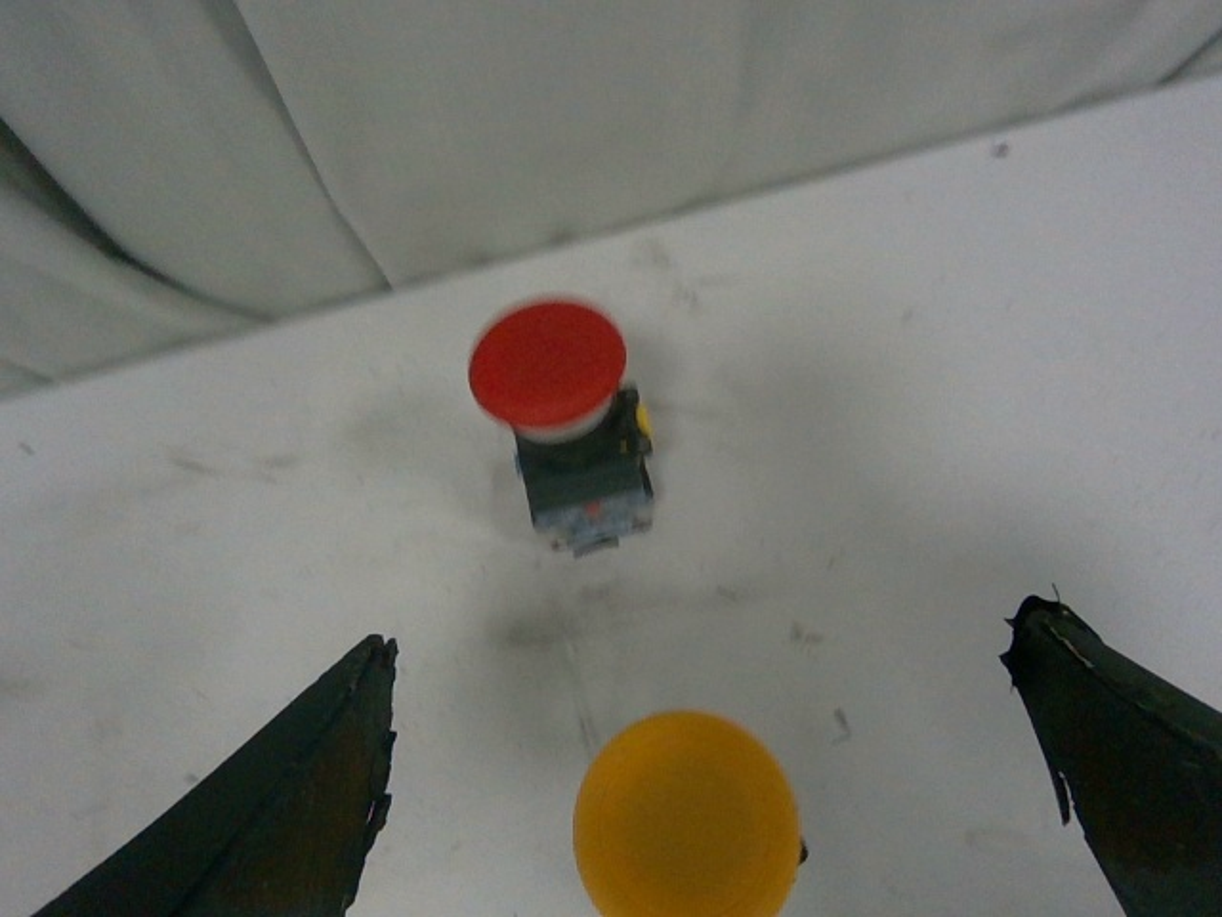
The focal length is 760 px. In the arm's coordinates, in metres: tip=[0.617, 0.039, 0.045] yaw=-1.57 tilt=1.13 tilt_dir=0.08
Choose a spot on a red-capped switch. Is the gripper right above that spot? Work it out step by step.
Red-capped switch: at (556, 383)
Spot straight below the gripper: (691, 724)
Gap right in the image ≈ -0.028 m
Gap up in the image ≈ 0.077 m
Image right, in the arm's axes = (cos(yaw), sin(yaw)) = (cos(-1.57), sin(-1.57)) = (0.001, -1.000)
Image up, in the arm's axes = (-sin(yaw), cos(yaw)) = (1.000, 0.001)
Move = gap right · image right + gap up · image up = -0.028 · (0.001, -1.000) + 0.077 · (1.000, 0.001) = (0.077, 0.028) m
Target = tip + move = (0.617, 0.039) + (0.077, 0.028) = (0.694, 0.067) m
Distance to move = √(0.077² + 0.028²) = 0.082 m
Lined up (within 0.02 m)? 0.082 ≥ 0.02, so no
